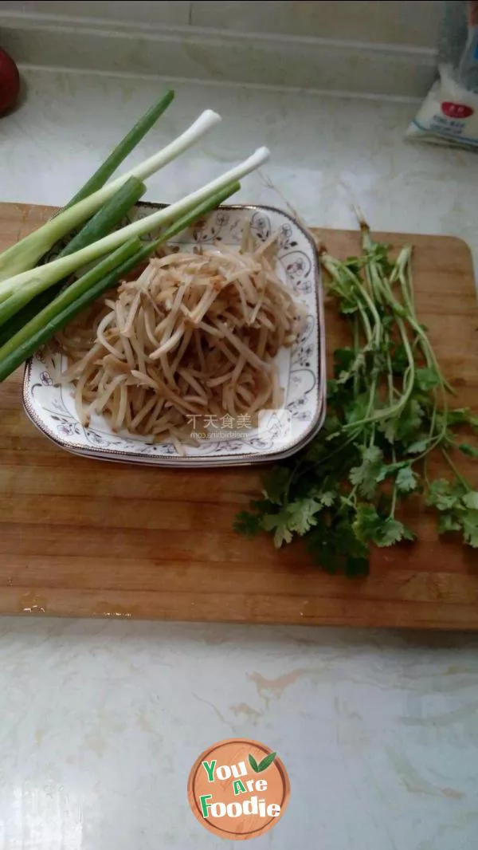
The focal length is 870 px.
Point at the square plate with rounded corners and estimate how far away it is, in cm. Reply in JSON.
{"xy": [287, 361], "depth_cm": 65.8}
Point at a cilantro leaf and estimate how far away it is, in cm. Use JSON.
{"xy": [378, 528], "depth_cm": 61.3}
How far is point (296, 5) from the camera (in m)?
0.808
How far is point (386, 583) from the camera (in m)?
0.629
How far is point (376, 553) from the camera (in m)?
0.637
